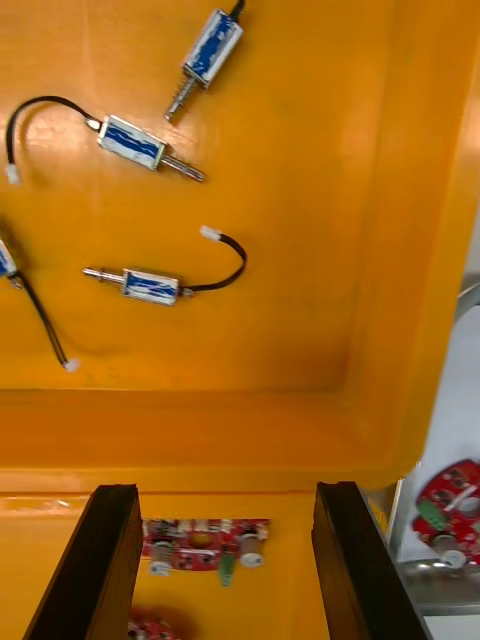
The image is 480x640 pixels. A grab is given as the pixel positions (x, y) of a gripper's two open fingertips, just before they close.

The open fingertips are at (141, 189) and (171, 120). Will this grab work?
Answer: Yes

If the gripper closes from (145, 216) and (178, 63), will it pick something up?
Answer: No

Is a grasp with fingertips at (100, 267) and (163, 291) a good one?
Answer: No

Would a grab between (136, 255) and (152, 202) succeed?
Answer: No

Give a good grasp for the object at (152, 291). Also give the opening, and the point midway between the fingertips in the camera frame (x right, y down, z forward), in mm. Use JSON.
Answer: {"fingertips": [[128, 310], [136, 247]], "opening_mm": 37, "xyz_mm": [-55, -17, 222]}

